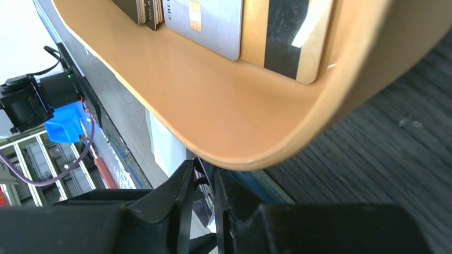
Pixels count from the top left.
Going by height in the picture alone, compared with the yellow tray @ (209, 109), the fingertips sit lower.
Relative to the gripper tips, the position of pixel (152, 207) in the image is lower.
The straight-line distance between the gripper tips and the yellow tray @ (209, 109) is 0.08m.
